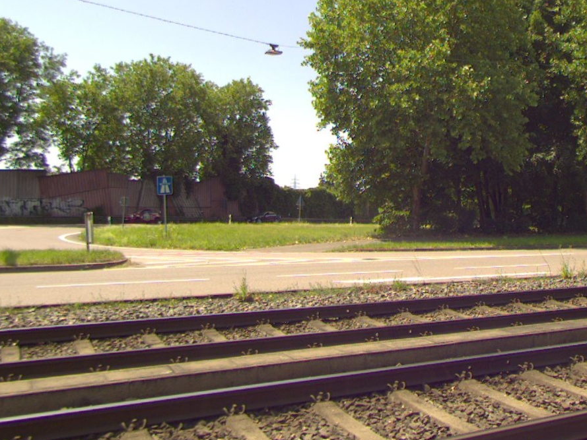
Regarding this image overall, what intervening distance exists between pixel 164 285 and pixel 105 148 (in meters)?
57.0

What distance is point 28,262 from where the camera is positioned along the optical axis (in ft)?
50.0

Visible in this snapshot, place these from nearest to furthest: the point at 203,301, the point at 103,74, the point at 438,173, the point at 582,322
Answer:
1. the point at 582,322
2. the point at 203,301
3. the point at 438,173
4. the point at 103,74

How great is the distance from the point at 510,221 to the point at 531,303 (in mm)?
28098

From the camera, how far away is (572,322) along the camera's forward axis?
7.02 metres

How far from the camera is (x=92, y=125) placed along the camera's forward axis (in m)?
63.5

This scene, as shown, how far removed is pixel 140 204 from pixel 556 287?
63087 millimetres

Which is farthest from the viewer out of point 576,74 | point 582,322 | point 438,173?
point 438,173

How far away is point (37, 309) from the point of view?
27.6ft

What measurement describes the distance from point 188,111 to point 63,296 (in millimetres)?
64613

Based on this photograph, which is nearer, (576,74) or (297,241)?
(297,241)

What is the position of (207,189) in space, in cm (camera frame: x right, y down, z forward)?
(-968, -340, 7661)

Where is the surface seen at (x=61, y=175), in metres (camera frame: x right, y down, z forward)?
(-21.29, -4.04, 63.12)

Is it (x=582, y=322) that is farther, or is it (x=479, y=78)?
(x=479, y=78)

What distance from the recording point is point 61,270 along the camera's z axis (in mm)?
14261

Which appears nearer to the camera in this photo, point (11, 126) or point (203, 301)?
point (203, 301)

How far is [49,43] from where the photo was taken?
61.8 meters

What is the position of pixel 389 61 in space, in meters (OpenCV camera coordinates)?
(4.61, -7.28, 30.42)

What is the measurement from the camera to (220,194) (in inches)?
3060

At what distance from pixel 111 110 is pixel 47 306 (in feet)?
190

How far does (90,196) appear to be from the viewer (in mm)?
65430

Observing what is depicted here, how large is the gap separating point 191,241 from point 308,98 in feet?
39.4

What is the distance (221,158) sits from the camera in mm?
77234
